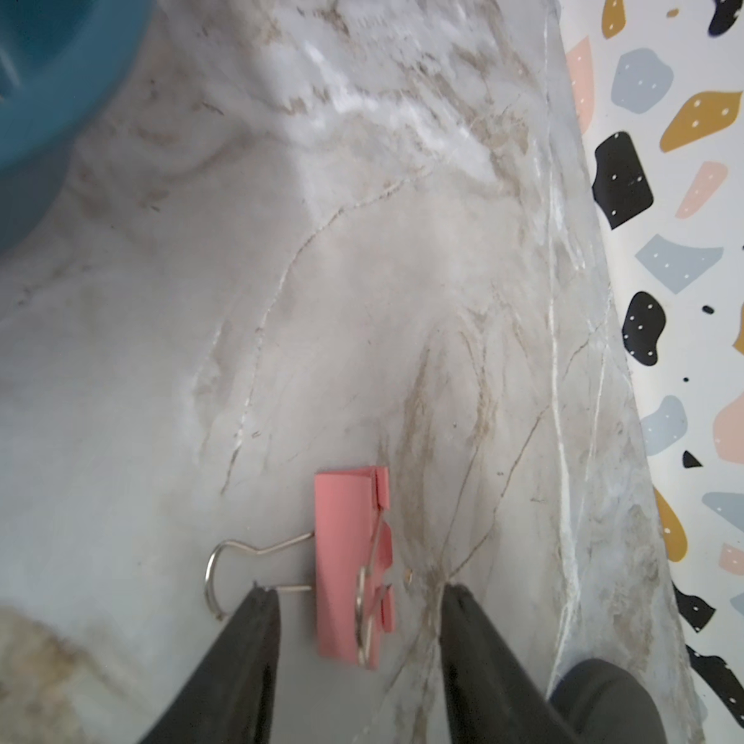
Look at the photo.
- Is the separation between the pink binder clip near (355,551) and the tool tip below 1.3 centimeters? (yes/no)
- No
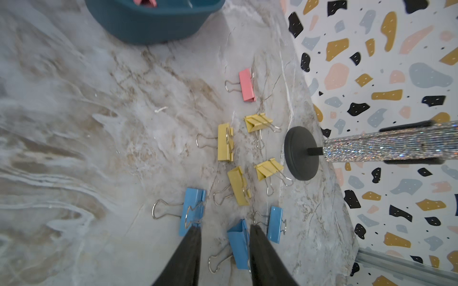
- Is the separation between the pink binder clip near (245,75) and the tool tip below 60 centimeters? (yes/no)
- Yes
